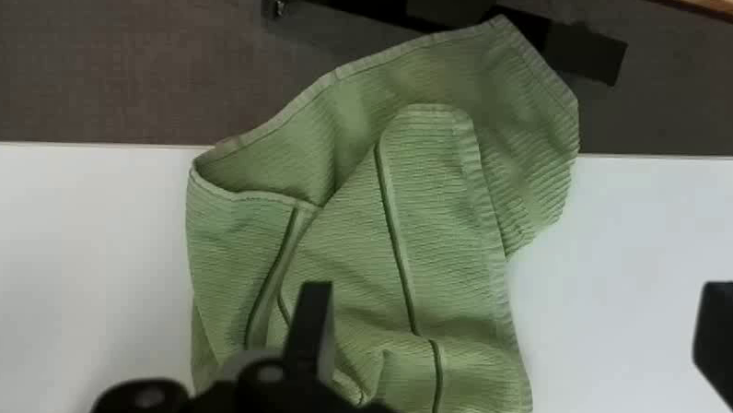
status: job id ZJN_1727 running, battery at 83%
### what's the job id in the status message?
ZJN_1727

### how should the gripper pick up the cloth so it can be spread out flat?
pinch it by an edge or corner

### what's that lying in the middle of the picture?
it's a crumpled green towel with ribbed texture.

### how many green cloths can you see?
just one

### Work out whether point (194, 345) or point (628, 72) is the more distant one.
point (628, 72)

